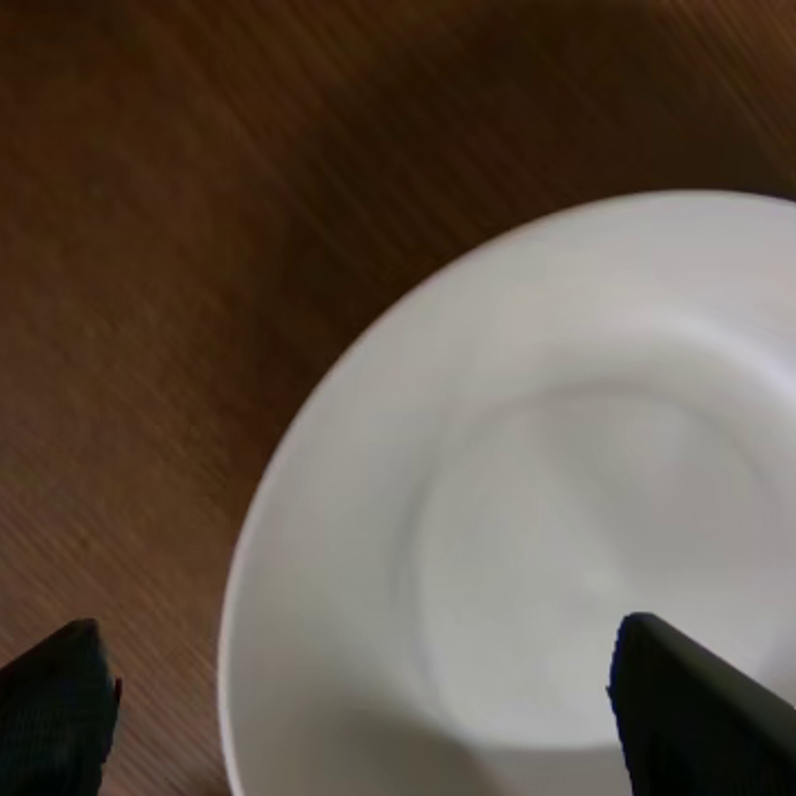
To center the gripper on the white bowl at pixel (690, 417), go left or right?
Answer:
right
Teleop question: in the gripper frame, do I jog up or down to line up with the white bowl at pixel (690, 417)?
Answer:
down
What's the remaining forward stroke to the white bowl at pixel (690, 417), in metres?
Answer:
0.110 metres
